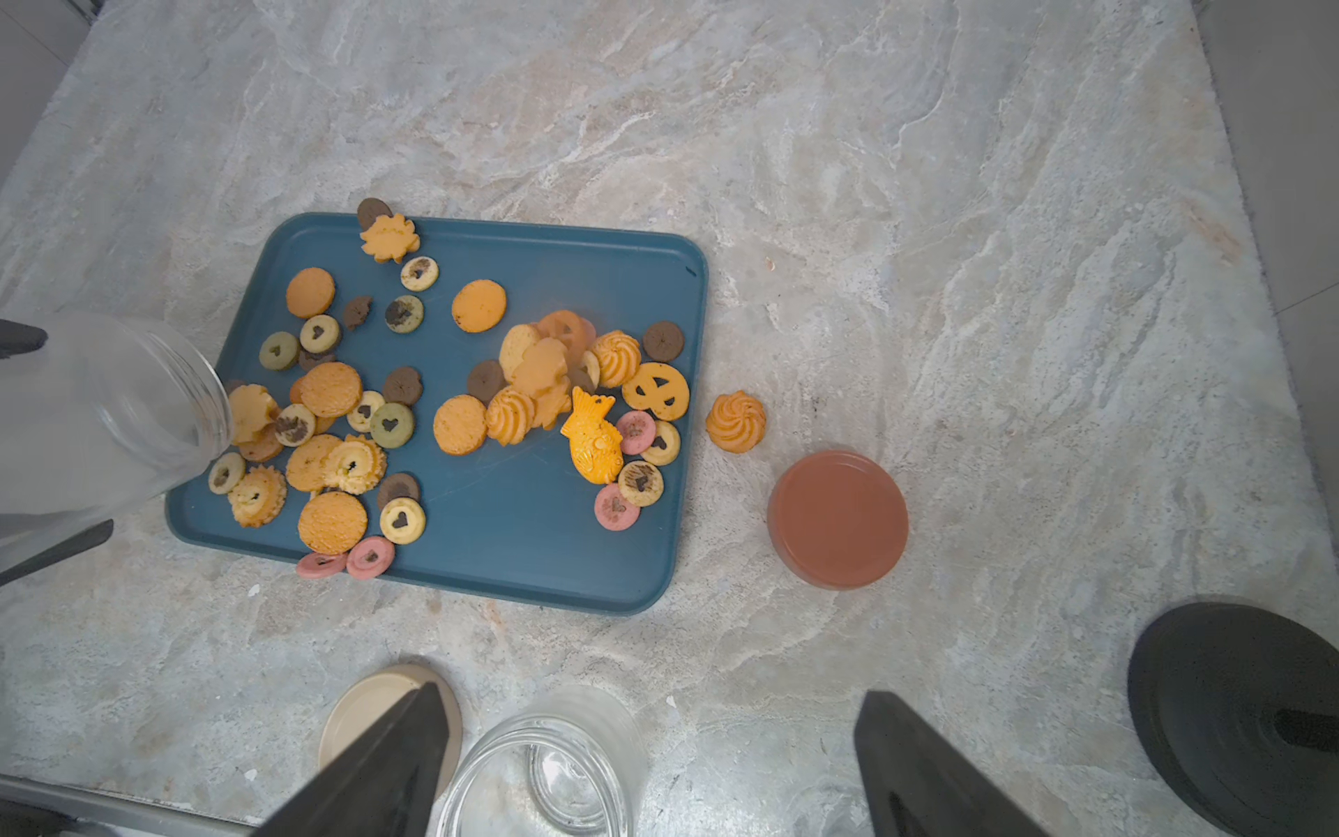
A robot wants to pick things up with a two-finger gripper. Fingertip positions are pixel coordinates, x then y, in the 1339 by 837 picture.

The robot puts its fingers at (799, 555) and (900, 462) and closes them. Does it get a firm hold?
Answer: No

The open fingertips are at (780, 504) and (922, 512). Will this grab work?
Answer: No

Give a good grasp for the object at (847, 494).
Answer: [[797, 455], [870, 589]]

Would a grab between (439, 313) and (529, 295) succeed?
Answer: Yes

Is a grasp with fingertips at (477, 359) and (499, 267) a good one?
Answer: Yes

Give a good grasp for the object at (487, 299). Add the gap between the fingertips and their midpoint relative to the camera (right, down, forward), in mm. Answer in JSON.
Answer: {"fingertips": [[451, 337], [517, 285]], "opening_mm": 66, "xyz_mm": [-132, -100, 377]}

